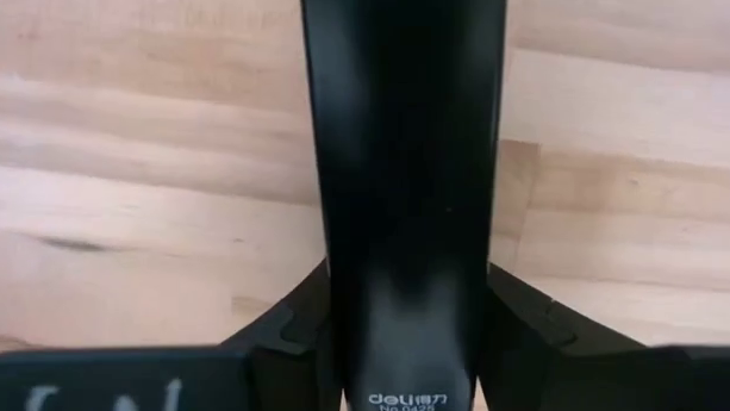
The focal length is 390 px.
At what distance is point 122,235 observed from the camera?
10.7 centimetres

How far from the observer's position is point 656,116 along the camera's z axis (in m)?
0.088

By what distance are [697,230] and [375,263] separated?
0.276ft

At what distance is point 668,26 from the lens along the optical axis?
3.29 inches

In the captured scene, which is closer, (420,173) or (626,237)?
(420,173)

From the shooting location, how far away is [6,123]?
0.102 metres

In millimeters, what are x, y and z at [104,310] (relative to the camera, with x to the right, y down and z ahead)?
(-76, 31, 113)

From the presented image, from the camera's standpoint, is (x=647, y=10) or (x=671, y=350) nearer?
(x=671, y=350)

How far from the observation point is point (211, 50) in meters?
0.093

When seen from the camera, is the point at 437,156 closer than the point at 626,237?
Yes

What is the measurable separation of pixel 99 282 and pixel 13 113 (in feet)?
0.163

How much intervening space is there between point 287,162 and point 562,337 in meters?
0.071

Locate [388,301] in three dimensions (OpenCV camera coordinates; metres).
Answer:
(0.004, 0.018, 0.071)

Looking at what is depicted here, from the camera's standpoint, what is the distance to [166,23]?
93mm

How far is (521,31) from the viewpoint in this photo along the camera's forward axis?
0.086 meters

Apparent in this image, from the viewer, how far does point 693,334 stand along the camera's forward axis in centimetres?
9.9

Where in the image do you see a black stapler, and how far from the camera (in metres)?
(404, 203), 0.064 metres

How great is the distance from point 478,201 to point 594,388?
31 millimetres
